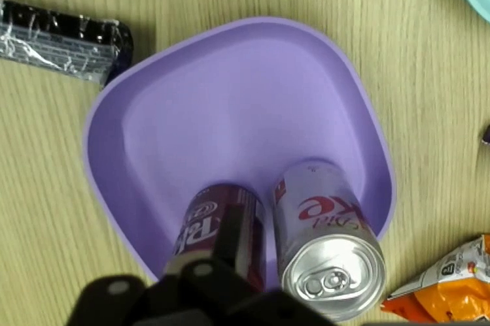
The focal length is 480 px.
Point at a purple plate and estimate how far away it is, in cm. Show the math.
Pixel: (243, 102)
Endpoints: (86, 169), (375, 116)
Span in the image = √((375 - 86)² + (169 - 116)²) = 294 px
True span ≈ 18.4 cm
Depth = focal length × true span / span in the image = 480 × 18.4 / 294 = 30.0 cm
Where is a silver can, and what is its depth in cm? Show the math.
Pixel: (330, 257)
Endpoints: (278, 264), (366, 220)
Span in the image = √((366 - 278)² + (264 - 220)²) = 98 px
True span ≈ 5.2 cm
Depth = focal length × true span / span in the image = 480 × 5.2 / 98 = 25.5 cm
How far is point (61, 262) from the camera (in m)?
0.36
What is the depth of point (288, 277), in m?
0.24
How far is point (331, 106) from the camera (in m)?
0.32
